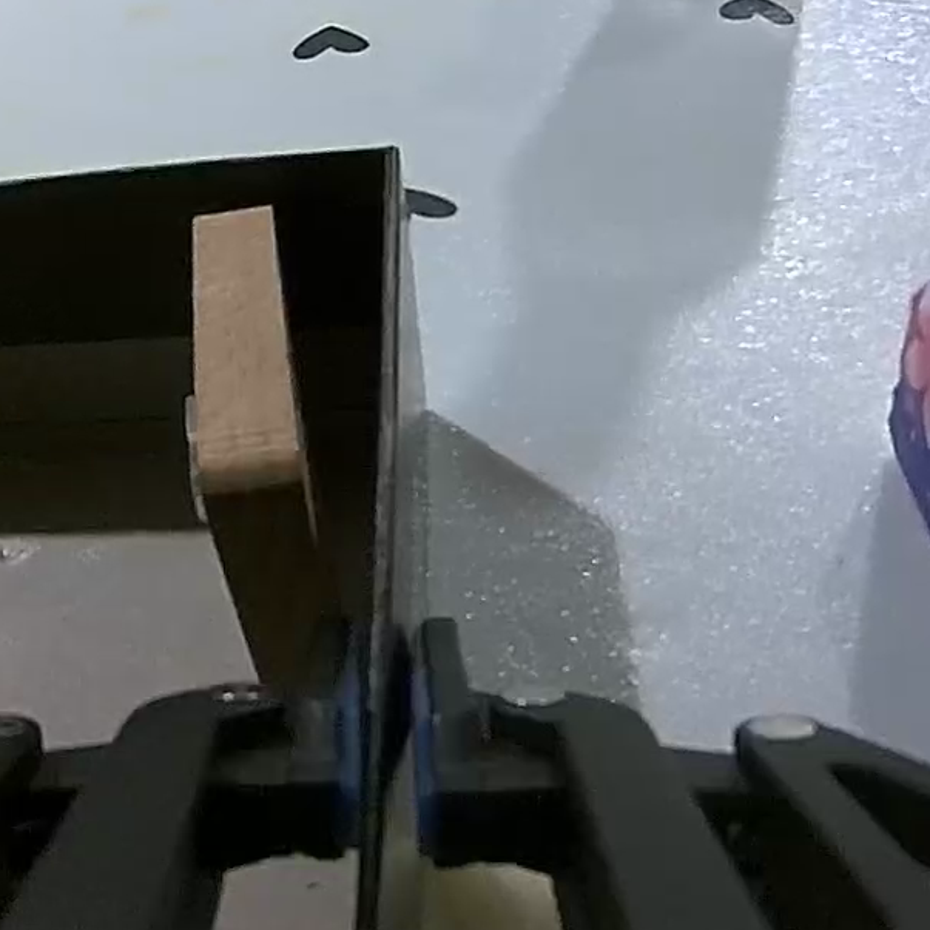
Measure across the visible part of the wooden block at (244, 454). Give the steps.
True span ≈ 1.6 cm
Edge pixels: (194, 463), (305, 445)
Apparent span = √((305 − 194)² + (463 − 445)²) = 112 px
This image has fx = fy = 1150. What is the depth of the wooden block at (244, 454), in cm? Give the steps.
Distance = focal length × true span ÷ apparent span = 1150 × 1.6 ÷ 112 = 16.4 cm
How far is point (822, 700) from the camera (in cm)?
19.2
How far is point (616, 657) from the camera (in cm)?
20.5
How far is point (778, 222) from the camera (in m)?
0.299
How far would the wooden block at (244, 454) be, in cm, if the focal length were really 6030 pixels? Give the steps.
Distance = focal length × true span ÷ apparent span = 6030 × 1.6 ÷ 112 = 86.1 cm
